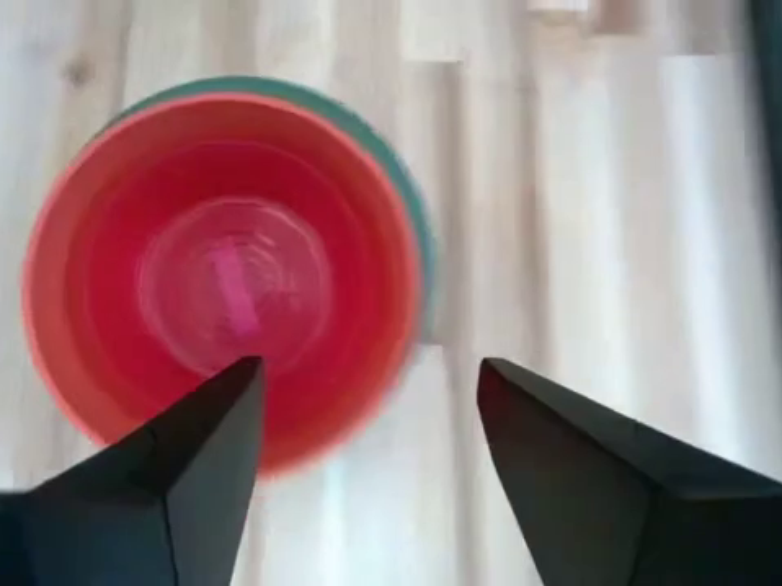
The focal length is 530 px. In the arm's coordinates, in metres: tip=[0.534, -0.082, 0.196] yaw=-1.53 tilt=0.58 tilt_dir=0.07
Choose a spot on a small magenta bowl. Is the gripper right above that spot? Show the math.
Small magenta bowl: pixel (232, 289)
Where the gripper would land: (358, 398)
Offset right in the image: about -0.059 m
Offset up in the image: about 0.053 m
Image right, in the arm's axes = (cos(yaw), sin(yaw)) = (cos(-1.53), sin(-1.53)) = (0.041, -0.999)
Image up, in the arm's axes = (-sin(yaw), cos(yaw)) = (0.999, 0.041)
Move = offset right * image right + offset up * image up = -0.059 * (0.041, -0.999) + 0.053 * (0.999, 0.041) = (0.051, 0.061) m
Target = tip + move = (0.534, -0.082) + (0.051, 0.061) = (0.585, -0.021) m
Length of the move = sqrt(0.051^2 + 0.061^2) = 0.080 m
Lined up (within 0.02 m)? 0.080 >= 0.02, so no
